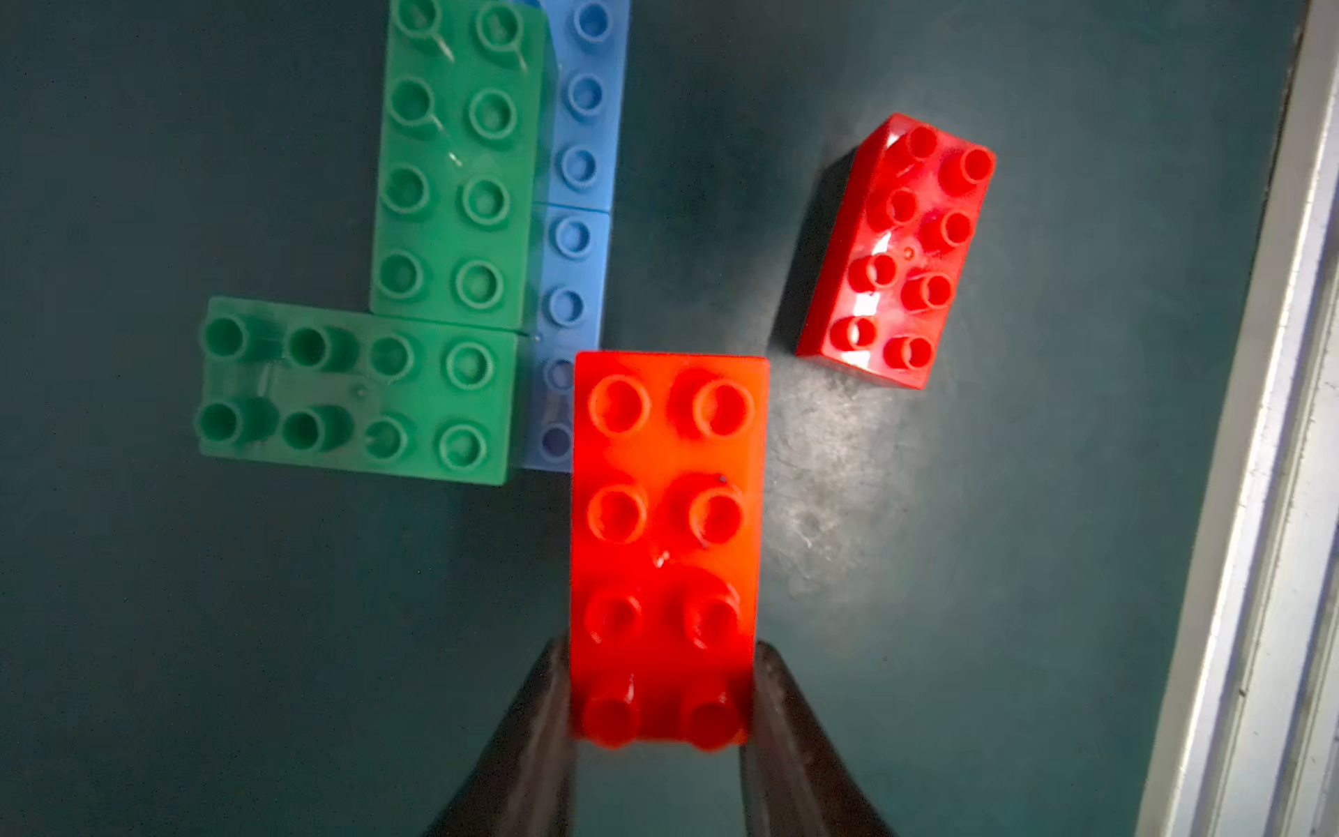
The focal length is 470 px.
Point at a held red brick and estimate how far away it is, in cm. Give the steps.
Pixel: (667, 521)
Edge pixels: (661, 741), (672, 354)
Size in the image = sqrt((672 - 661)^2 + (741 - 354)^2) = 387 px
Physical size ≈ 5.9 cm
Distance from the camera = focal length * physical size / size in the image = 470 * 5.9 / 387 = 7.2 cm
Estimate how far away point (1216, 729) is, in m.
0.17
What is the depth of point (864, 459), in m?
0.15
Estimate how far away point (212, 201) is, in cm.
12.6
